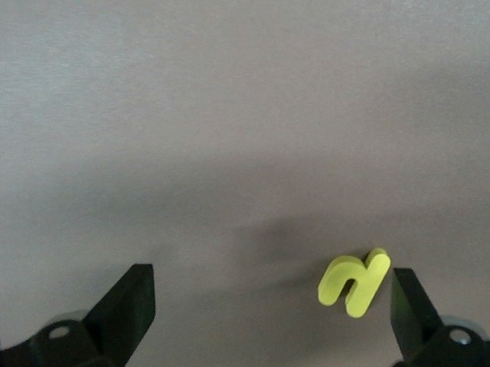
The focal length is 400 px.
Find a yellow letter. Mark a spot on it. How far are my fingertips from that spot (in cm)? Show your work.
Where the fingertips would meet: pixel (273, 286), depth ≈ 16.4 cm
Yellow letter: pixel (344, 269), depth ≈ 17.9 cm
Forward = object depth − fingertip depth = 17.9 − 16.4 = 1.5 cm
Right of the fingertips ≈ 3.1 cm
Down from the fingertips ≈ -0.2 cm
Total distance = √(forward² + right² + down²) = √(1.5² + 3.1² + (-0.2)²) = 3.4 cm
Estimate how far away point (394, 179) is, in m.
0.180
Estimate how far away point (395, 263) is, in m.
0.186
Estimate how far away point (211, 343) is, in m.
0.196
